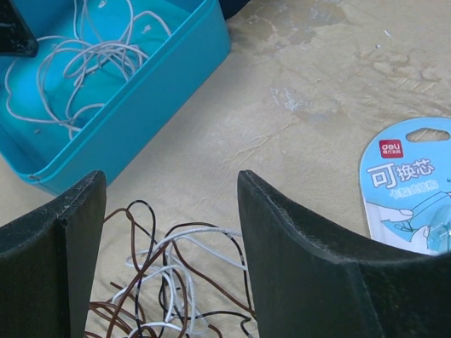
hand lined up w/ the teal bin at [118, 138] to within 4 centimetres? No
